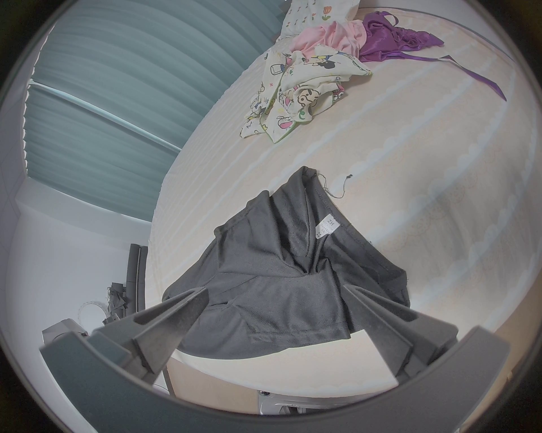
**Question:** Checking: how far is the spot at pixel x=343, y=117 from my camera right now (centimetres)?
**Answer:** In camera coordinates, the spot at pixel x=343, y=117 has a depth of 19.0 centimetres.

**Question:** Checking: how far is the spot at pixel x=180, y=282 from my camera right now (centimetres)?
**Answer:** In camera coordinates, the spot at pixel x=180, y=282 has a depth of 35.4 centimetres.

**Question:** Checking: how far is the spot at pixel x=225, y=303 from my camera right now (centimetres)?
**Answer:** In camera coordinates, the spot at pixel x=225, y=303 has a depth of 23.4 centimetres.

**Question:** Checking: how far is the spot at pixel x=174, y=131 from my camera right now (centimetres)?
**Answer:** In camera coordinates, the spot at pixel x=174, y=131 has a depth of 120.9 centimetres.

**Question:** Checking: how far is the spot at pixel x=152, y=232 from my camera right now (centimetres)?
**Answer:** In camera coordinates, the spot at pixel x=152, y=232 has a depth of 93.4 centimetres.

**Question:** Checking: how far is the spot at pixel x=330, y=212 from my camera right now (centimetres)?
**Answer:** In camera coordinates, the spot at pixel x=330, y=212 has a depth of 17.0 centimetres.

